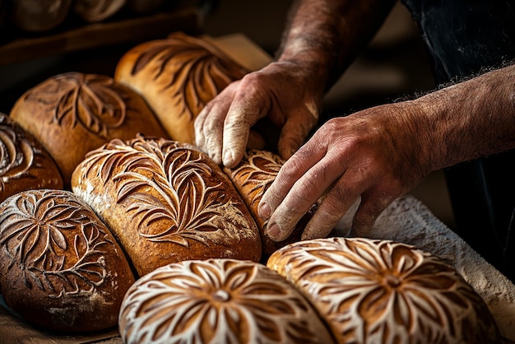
From the viewpoint of this photo, the bread in background at (82, 115) is 1.142 m away.
The spot at pixel (368, 188) appears at a camera distance of 0.937 m.
The spot at pixel (4, 156) appears at a camera distance of 1.038 m.
In the real scene, the bread in background at (82, 115) and the spot at pixel (290, 207) are separated by 0.331 m, point to point.
From the look of it, the spot at pixel (290, 207) is 0.919 m from the camera.
The depth at the spot at pixel (477, 240) is 1.211 m.
The direct distance between the spot at pixel (4, 156) and the spot at pixel (368, 188) works out to 0.376 m.
